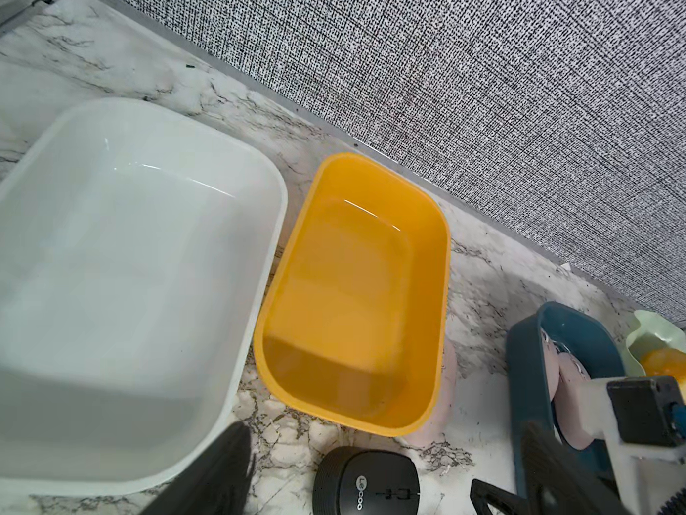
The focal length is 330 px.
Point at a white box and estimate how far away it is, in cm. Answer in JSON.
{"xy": [100, 282], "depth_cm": 25.3}
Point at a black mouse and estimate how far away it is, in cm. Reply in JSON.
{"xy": [364, 491], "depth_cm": 25.5}
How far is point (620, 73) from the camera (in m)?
0.375
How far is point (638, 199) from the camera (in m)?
0.496
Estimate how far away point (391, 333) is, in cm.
35.3
